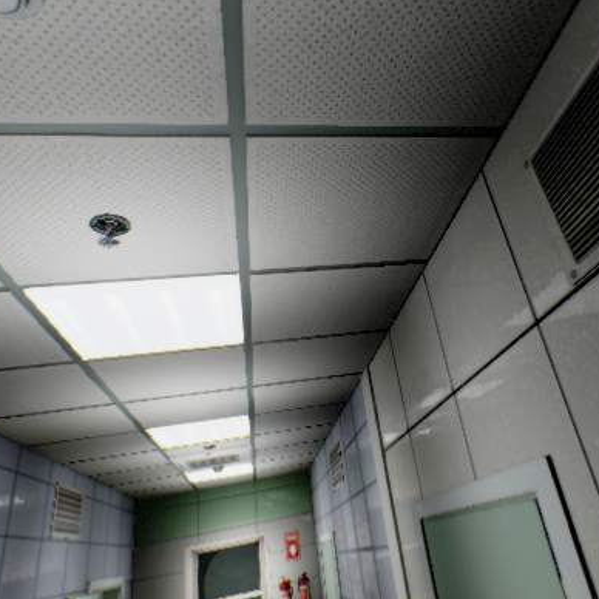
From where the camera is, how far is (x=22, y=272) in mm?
2334

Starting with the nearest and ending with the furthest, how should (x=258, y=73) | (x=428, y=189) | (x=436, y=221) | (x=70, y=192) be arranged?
(x=258, y=73) < (x=70, y=192) < (x=428, y=189) < (x=436, y=221)

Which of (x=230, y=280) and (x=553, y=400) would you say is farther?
(x=230, y=280)

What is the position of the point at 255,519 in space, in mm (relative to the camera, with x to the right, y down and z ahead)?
(-681, 3820, 9516)

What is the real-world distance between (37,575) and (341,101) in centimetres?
557

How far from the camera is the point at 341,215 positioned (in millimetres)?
2159

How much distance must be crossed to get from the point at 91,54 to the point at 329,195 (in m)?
0.98

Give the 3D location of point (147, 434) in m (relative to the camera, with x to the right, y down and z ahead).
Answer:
(-1.45, 1.30, 5.41)

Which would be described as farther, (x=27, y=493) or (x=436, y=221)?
(x=27, y=493)

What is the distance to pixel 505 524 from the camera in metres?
2.07

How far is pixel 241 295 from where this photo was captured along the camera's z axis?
281 centimetres

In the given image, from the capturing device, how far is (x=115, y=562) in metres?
8.12

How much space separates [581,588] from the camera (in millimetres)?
1574

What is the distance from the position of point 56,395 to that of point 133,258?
79.8 inches

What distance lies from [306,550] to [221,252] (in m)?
8.37

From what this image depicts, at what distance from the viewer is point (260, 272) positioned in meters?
2.59

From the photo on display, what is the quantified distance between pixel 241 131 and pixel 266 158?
15cm

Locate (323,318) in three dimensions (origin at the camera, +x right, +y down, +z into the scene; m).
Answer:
(0.17, 0.11, 3.22)

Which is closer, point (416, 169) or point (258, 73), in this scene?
point (258, 73)

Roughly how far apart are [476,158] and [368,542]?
13.7 feet

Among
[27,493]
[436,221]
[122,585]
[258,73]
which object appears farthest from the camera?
[122,585]

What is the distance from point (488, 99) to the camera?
1.58 metres

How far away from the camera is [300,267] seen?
8.50 ft
